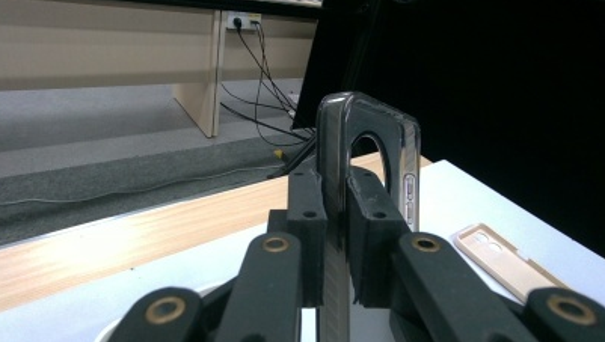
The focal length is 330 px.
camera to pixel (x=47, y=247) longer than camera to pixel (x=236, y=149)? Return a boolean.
false

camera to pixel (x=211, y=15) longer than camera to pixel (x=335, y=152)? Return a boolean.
true

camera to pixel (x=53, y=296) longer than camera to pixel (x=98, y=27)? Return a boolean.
false

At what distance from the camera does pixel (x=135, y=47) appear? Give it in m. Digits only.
1.34

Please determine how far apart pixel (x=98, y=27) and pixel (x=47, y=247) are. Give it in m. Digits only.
1.19

